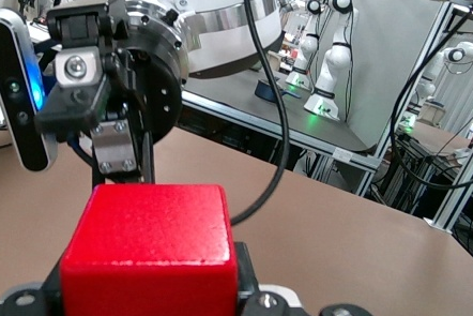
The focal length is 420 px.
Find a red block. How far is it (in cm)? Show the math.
Location: (150, 261)
Edges: (60, 271), (237, 271)
Span in the image = 237 - 60 = 177 px
Physical span ≈ 4.9 cm
Distance = focal length · physical span / span in the image = 420 · 4.9 / 177 = 11.6 cm
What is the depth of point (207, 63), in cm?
40.2
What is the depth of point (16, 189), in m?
0.712
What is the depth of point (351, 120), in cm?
249.7
